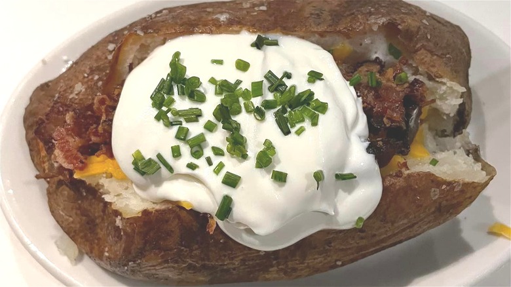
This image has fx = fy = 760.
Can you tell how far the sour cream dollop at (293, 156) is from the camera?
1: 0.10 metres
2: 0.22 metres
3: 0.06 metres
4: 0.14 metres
2
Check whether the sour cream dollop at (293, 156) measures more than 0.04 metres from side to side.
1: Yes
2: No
1
